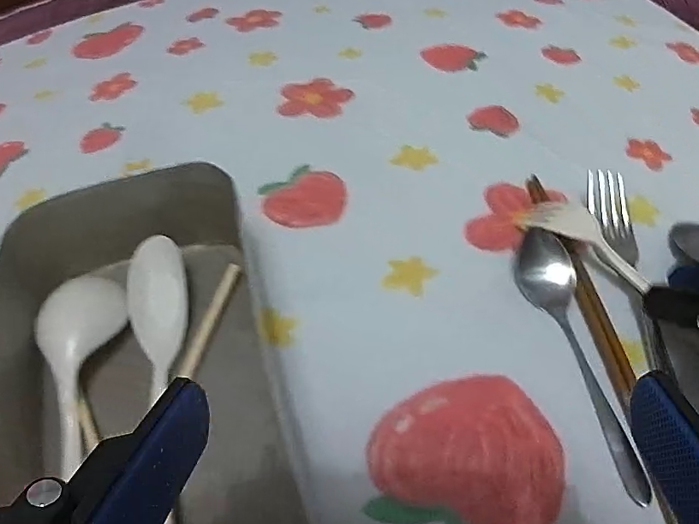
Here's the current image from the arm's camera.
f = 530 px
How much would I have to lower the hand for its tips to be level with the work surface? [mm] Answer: 85 millimeters.
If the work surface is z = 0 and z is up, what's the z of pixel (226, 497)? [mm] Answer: 0 millimeters.
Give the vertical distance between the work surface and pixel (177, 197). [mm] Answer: 39 millimeters.
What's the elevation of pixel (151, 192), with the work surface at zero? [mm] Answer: 44 millimeters.
